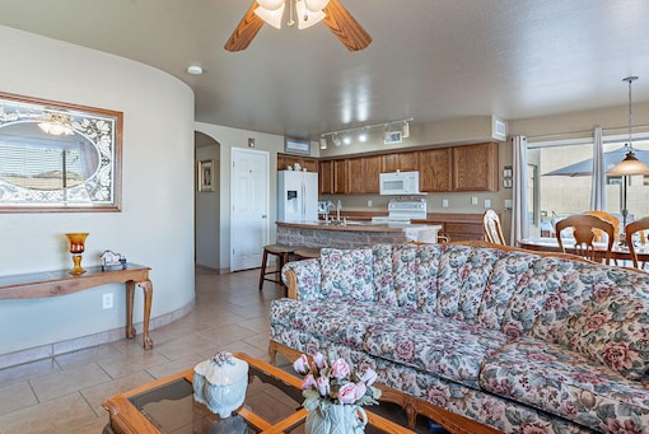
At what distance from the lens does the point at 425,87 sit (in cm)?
404

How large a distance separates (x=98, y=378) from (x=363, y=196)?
5.74 m

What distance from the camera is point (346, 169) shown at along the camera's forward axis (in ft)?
24.3

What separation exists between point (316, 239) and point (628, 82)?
370 centimetres

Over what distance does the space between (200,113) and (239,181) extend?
4.51 feet

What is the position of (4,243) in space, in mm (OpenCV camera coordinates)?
(-2336, 194, 2551)

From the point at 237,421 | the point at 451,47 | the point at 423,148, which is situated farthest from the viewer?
the point at 423,148

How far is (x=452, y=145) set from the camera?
5.94 m

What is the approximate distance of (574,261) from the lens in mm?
2335

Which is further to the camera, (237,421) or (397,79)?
(397,79)

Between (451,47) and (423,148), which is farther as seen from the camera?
(423,148)

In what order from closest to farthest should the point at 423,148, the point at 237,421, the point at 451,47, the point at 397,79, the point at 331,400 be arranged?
the point at 331,400, the point at 237,421, the point at 451,47, the point at 397,79, the point at 423,148

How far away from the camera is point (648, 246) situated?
3.66 metres

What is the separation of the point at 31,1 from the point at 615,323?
370 cm

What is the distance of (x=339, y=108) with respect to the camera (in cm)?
492

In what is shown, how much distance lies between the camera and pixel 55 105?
2.74m

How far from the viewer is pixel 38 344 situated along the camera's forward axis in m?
2.71

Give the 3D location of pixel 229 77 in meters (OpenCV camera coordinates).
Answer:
(-0.95, -1.40, 3.59)

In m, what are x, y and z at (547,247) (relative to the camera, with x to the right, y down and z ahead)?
(2.24, 0.30, 3.86)

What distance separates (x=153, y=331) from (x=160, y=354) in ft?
1.92

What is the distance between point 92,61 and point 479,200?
5.39m

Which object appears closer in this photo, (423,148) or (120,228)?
(120,228)

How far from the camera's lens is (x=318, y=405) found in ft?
3.54
